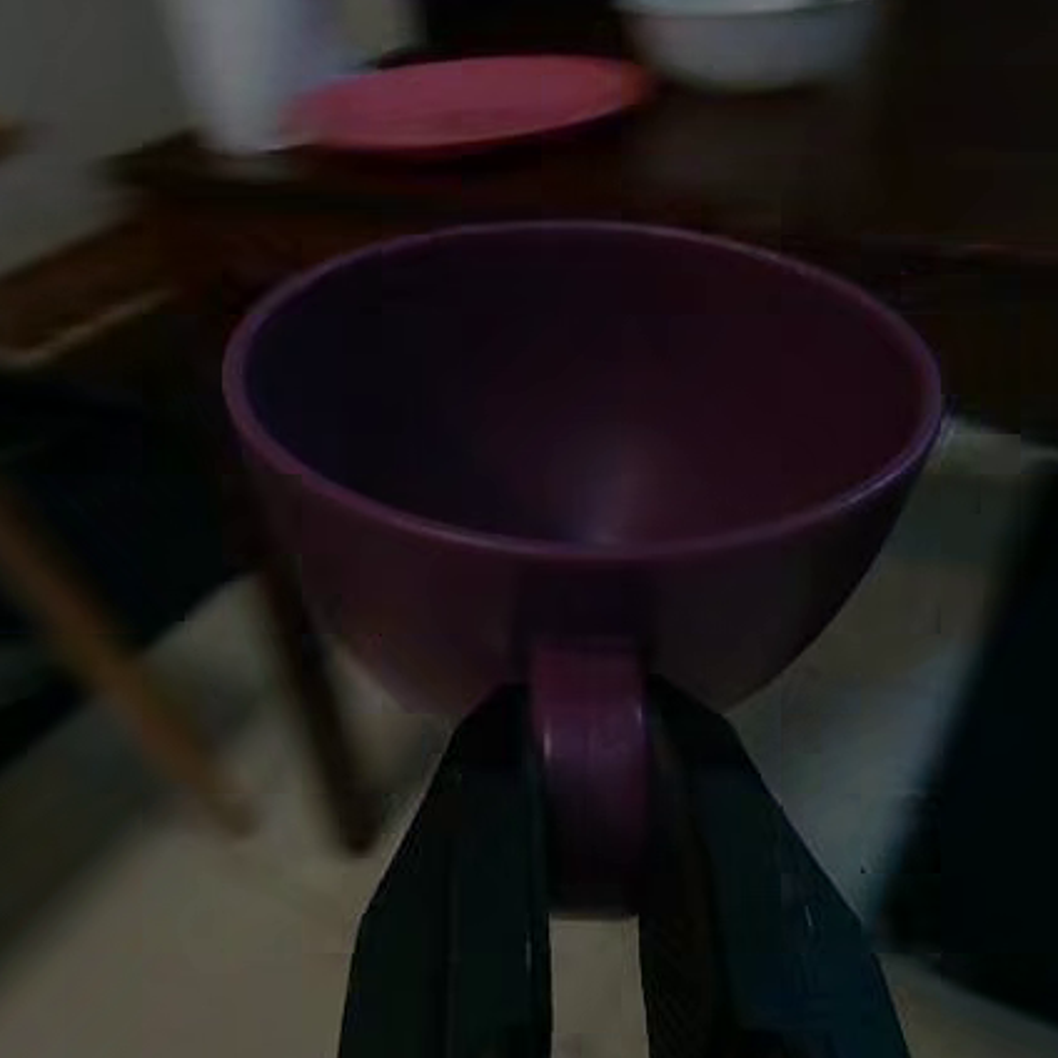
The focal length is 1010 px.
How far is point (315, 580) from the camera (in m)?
0.12
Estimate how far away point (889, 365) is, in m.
0.13
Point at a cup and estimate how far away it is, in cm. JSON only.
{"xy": [582, 457], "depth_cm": 17.7}
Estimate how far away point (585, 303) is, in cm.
16.1
